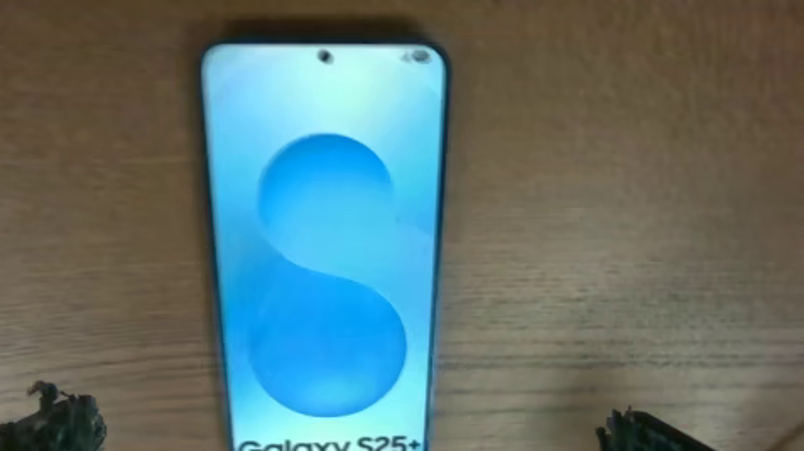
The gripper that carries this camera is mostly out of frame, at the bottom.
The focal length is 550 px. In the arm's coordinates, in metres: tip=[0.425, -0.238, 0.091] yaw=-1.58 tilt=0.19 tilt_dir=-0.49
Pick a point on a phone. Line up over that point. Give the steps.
Phone: at (323, 112)
Going straight down, the gripper lands at: (336, 263)
Offset right in the picture ≈ -0.004 m
Offset up in the picture ≈ 0.050 m
Picture right, in the arm's axes = (cos(yaw), sin(yaw)) = (cos(-1.58), sin(-1.58)) = (-0.009, -1.000)
Picture up, in the arm's axes = (-sin(yaw), cos(yaw)) = (1.000, -0.009)
Move = offset right · picture right + offset up · picture up = -0.004 · (-0.009, -1.000) + 0.050 · (1.000, -0.009) = (0.050, 0.004) m
Goal = tip + move = (0.425, -0.238) + (0.050, 0.004) = (0.475, -0.234) m
Length of the move = √(0.050² + 0.004²) = 0.050 m
Lined up before moving (within 0.02 m)? 0.050 ≥ 0.02, so no
